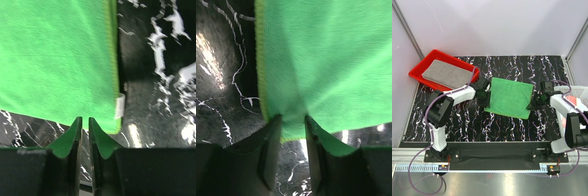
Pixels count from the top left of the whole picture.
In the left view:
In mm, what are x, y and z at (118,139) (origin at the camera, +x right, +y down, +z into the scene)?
(27, 55, 212)

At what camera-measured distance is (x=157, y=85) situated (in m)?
0.150

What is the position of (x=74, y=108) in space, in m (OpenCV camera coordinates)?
(-0.029, 0.013, 0.197)

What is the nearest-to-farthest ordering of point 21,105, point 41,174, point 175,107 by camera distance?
point 41,174, point 175,107, point 21,105

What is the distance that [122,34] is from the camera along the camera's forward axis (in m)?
0.137

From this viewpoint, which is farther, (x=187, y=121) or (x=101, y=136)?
(x=187, y=121)

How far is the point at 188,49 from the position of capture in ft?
0.411

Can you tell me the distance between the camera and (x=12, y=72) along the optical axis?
8.19 inches

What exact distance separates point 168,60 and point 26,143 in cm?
31.9

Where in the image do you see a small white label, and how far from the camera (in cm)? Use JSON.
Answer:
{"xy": [119, 105], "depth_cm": 17.1}

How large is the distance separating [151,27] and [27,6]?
0.116m

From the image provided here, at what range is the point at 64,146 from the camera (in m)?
0.081

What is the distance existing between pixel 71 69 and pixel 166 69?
0.091m

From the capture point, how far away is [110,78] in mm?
158

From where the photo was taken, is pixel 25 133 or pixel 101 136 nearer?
pixel 101 136

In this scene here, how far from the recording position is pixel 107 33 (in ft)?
0.448

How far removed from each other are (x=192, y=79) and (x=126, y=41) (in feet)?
0.204

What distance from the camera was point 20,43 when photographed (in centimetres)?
17.4

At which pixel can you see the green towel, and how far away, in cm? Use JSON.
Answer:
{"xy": [36, 57], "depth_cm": 17.6}
